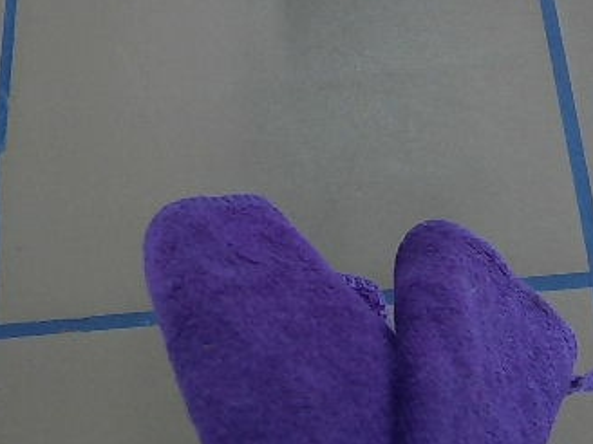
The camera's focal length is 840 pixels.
Query: Check whether the distance from the camera to the spot at [566, 74] is below 30 inches.
Result: Yes
Query: Checking: how far is the spot at [2, 374] from my camera right now?
Result: ~21.9 inches
Query: What is the distance between the camera and the spot at [559, 249]?
Result: ~21.1 inches
Query: Give the depth of the spot at [503, 239] relative to the camera.
Result: ~21.3 inches
Query: Quick one: depth of the spot at [131, 170]?
Result: ~23.2 inches
Query: Along the viewing direction, how far away is the spot at [107, 233]?
Result: ~22.7 inches
Query: Find the distance between the spot at [82, 166] and the camera.
Result: ~23.4 inches
